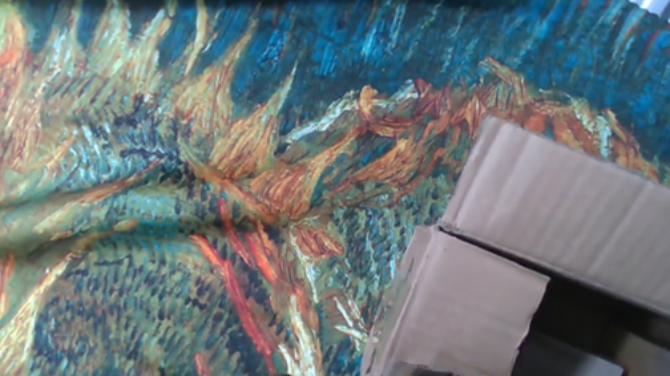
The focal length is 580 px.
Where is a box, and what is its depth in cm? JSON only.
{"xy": [630, 238], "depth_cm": 24.7}
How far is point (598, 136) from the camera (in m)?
0.398
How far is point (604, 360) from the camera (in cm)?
32.9
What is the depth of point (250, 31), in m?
0.410
